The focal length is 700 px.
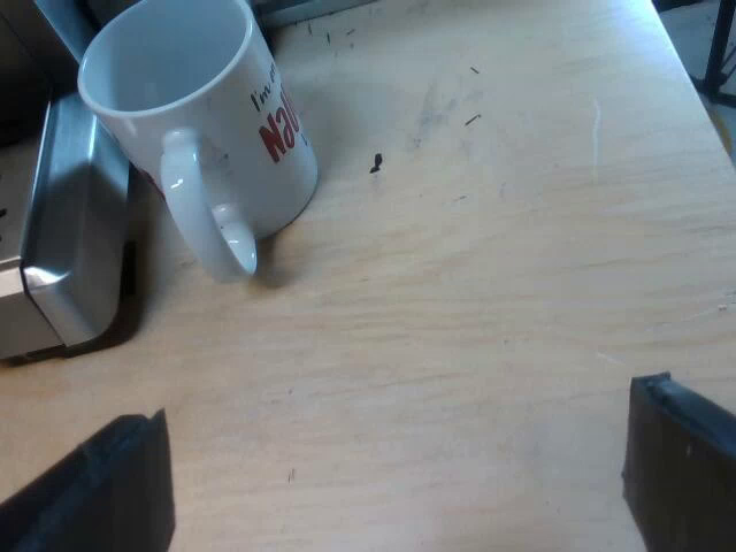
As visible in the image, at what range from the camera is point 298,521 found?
0.909 ft

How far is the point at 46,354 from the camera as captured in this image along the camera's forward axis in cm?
34.8

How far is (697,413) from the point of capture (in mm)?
91

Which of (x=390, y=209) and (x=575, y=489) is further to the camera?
(x=390, y=209)

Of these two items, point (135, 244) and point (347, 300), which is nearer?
point (347, 300)

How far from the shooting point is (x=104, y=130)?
1.168 feet

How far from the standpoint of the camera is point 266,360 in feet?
1.047

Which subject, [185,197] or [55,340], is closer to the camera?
[185,197]

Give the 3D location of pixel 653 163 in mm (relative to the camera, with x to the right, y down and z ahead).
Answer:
(127, -58, 326)

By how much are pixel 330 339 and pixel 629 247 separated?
0.137 metres

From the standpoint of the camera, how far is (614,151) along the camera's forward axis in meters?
0.335

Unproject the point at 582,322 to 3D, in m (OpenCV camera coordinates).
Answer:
(0.085, 0.014, 0.292)

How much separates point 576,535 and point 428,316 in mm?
108

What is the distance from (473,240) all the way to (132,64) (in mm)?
178

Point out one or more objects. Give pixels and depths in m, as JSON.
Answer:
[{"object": "white mug", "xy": [196, 127], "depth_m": 0.289}]

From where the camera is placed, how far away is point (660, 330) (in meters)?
0.282

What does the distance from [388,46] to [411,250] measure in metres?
0.146

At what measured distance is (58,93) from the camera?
363 millimetres
